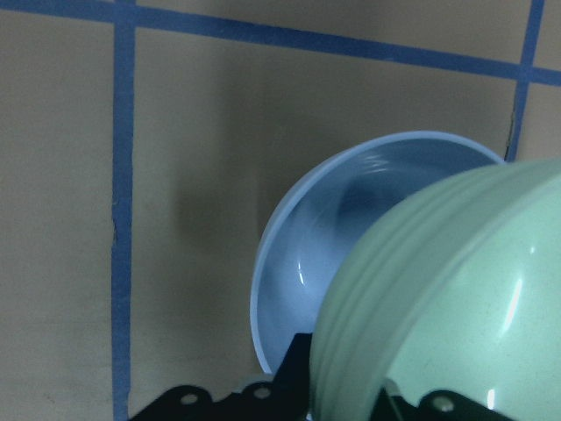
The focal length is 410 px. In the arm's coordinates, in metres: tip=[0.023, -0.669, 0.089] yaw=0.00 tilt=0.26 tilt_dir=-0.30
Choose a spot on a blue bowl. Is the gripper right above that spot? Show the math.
Blue bowl: pixel (308, 263)
Going straight down, the gripper lands at: (279, 299)
Gap right in the image ≈ 0.020 m
Gap up in the image ≈ 0.013 m
Image right, in the arm's axes = (cos(yaw), sin(yaw)) = (cos(0.00), sin(0.00)) = (1.000, 0.000)
Image up, in the arm's axes = (-sin(yaw), cos(yaw)) = (0.000, 1.000)
Move = gap right * image right + gap up * image up = 0.020 * (1.000, 0.000) + 0.013 * (0.000, 1.000) = (0.020, 0.013) m
Goal = tip + move = (0.023, -0.669) + (0.020, 0.013) = (0.043, -0.656) m
Distance to move = sqrt(0.020^2 + 0.013^2) = 0.024 m
Lined up (within 0.02 m)? 0.024 >= 0.02, so no
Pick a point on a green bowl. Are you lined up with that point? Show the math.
Green bowl: pixel (455, 299)
Going straight down, the gripper lands at: (279, 299)
Gap right in the image ≈ 0.063 m
Gap up in the image ≈ 0.016 m
Image right, in the arm's axes = (cos(yaw), sin(yaw)) = (cos(0.00), sin(0.00)) = (1.000, 0.000)
Image up, in the arm's axes = (-sin(yaw), cos(yaw)) = (0.000, 1.000)
Move = gap right * image right + gap up * image up = 0.063 * (1.000, 0.000) + 0.016 * (0.000, 1.000) = (0.063, 0.016) m
Goal = tip + move = (0.023, -0.669) + (0.063, 0.016) = (0.086, -0.653) m
Distance to move = sqrt(0.063^2 + 0.016^2) = 0.065 m
Lined up (within 0.02 m)? 0.065 >= 0.02, so no
